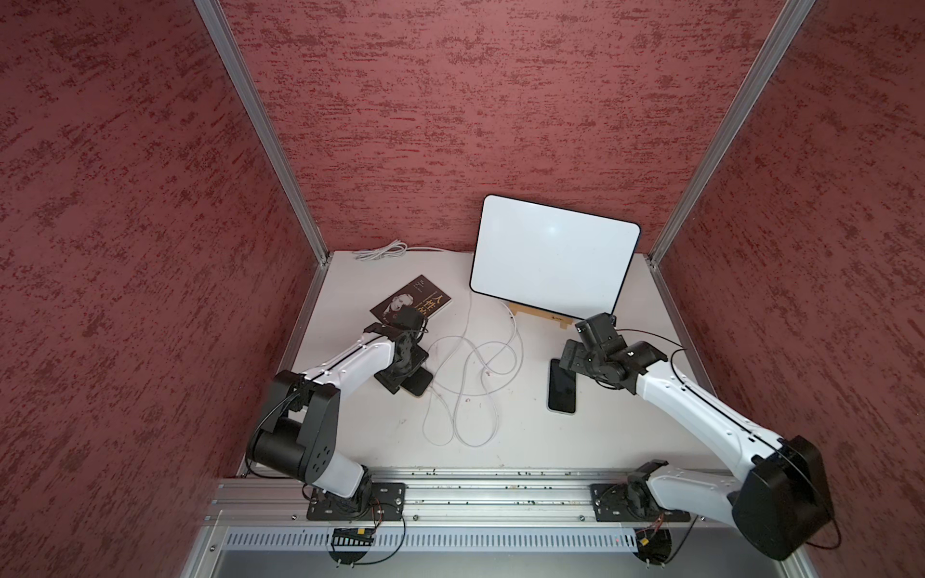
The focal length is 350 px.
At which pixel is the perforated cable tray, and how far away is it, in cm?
(303, 540), 70.9 cm
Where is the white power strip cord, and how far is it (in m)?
(396, 246), 1.211 m
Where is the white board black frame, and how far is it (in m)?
(569, 262), 0.917 m
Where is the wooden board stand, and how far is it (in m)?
(565, 322), 1.017 m
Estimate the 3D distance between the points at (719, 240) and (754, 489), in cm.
75.0
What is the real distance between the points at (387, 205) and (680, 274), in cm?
97.7
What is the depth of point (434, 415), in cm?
87.5
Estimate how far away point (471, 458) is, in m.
0.817
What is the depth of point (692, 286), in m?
1.073
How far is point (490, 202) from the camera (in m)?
0.954
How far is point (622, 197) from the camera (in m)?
1.091
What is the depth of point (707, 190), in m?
1.014
